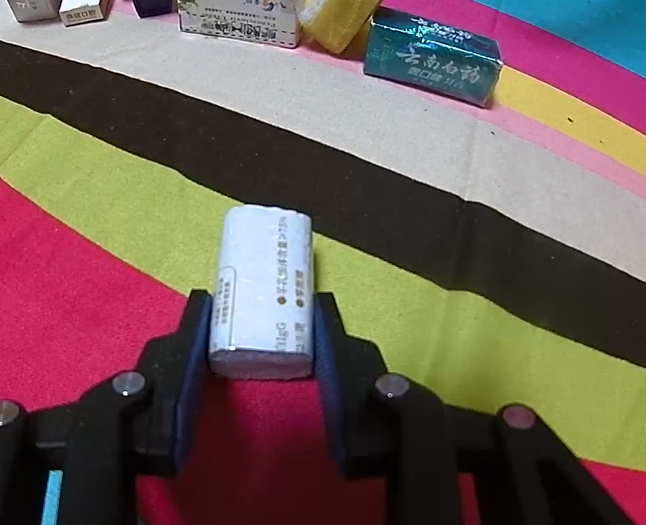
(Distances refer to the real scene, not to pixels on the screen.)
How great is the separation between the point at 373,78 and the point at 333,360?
0.16m

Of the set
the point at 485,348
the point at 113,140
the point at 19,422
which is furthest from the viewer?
the point at 113,140

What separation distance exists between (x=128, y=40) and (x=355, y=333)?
206 mm

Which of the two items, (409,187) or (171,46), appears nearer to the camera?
(409,187)

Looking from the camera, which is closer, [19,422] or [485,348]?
[19,422]

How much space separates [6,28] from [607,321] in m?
0.39

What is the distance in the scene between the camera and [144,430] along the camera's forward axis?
2.75 inches

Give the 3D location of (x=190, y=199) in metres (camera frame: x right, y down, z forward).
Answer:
(-0.048, -0.023, 0.150)

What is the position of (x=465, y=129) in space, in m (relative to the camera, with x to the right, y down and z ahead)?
(0.071, -0.062, 0.192)

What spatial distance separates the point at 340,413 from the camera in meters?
0.08

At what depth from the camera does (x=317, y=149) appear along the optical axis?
17.2 cm

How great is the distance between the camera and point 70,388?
0.352ft

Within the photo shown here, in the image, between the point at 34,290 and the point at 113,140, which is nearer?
the point at 34,290

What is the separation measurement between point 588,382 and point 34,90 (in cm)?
28.5

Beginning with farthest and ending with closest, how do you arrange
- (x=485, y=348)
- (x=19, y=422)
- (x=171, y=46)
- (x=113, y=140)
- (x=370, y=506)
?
1. (x=171, y=46)
2. (x=113, y=140)
3. (x=485, y=348)
4. (x=370, y=506)
5. (x=19, y=422)

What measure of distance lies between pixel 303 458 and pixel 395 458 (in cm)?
4.9

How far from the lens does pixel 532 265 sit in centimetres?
15.4

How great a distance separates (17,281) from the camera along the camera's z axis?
12.0cm

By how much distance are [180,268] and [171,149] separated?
0.188 feet

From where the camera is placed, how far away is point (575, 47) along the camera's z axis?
223mm

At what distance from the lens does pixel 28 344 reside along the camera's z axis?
0.11m

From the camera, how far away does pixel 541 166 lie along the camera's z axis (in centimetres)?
18.6

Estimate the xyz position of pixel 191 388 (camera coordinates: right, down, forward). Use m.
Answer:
(-0.027, 0.027, 0.085)
